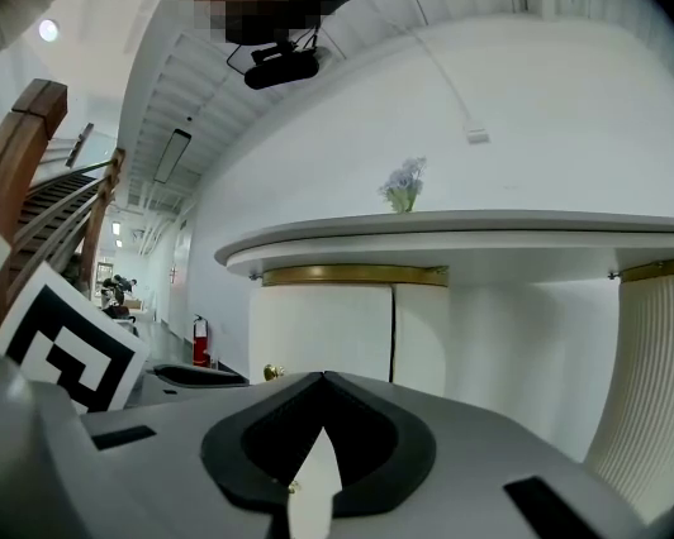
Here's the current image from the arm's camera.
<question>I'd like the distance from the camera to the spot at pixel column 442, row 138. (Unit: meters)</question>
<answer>About 0.690 meters.</answer>
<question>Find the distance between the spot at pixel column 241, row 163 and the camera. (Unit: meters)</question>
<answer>Depth: 1.687 meters.</answer>
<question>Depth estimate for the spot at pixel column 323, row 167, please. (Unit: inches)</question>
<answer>Estimated at 40.7 inches.</answer>
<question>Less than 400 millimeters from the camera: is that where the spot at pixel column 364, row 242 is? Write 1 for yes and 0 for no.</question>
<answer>1</answer>
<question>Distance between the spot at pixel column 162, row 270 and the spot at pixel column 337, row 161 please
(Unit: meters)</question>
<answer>Estimated: 4.500 meters.</answer>
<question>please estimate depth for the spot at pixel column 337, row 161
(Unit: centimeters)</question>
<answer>Close to 98.5 centimeters.</answer>
